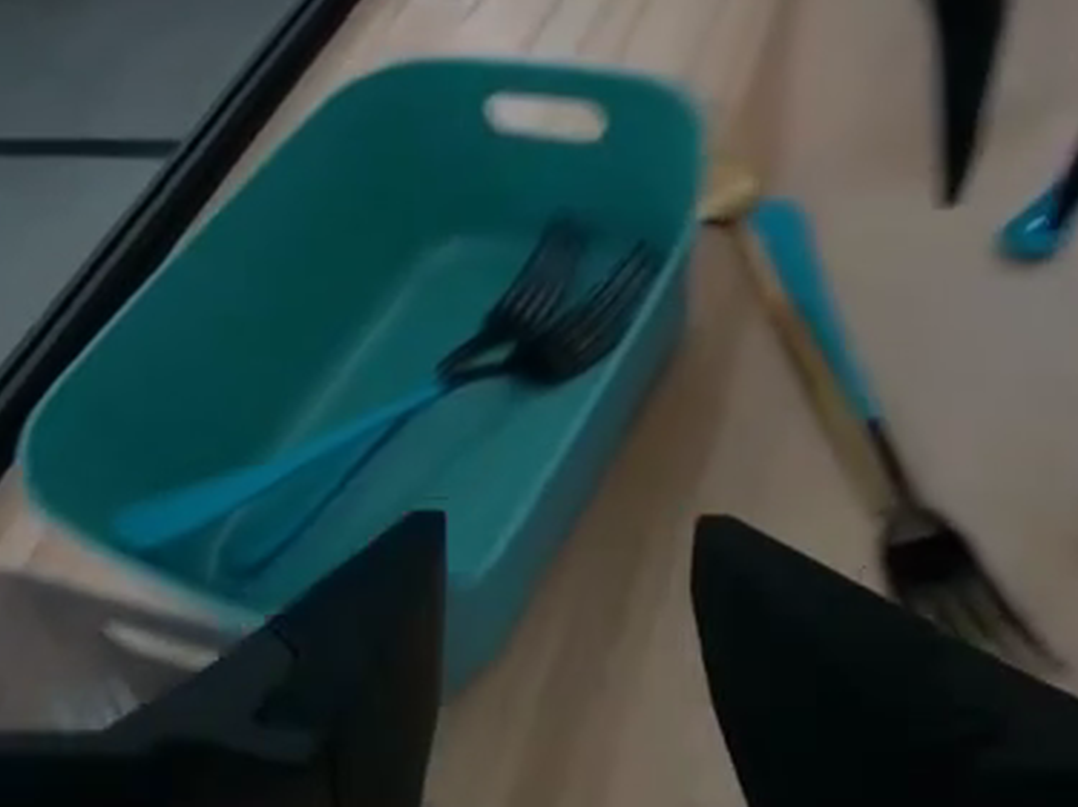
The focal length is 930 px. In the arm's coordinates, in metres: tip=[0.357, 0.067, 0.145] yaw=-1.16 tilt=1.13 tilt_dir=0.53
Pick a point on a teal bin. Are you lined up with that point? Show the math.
Teal bin: at (300, 314)
Going straight down, the gripper lands: below the image
Gap right in the image: about -0.116 m
Gap up in the image: about 0.200 m
Image right, in the arm's axes = (cos(yaw), sin(yaw)) = (cos(-1.16), sin(-1.16)) = (0.399, -0.917)
Image up, in the arm's axes = (-sin(yaw), cos(yaw)) = (0.917, 0.399)
Move = gap right * image right + gap up * image up = -0.116 * (0.399, -0.917) + 0.200 * (0.917, 0.399) = (0.137, 0.186) m
Target = tip + move = (0.357, 0.067) + (0.137, 0.186) = (0.494, 0.253) m
Distance to move = sqrt(0.137^2 + 0.186^2) = 0.231 m
Lined up (within 0.02 m)? 0.231 >= 0.02, so no
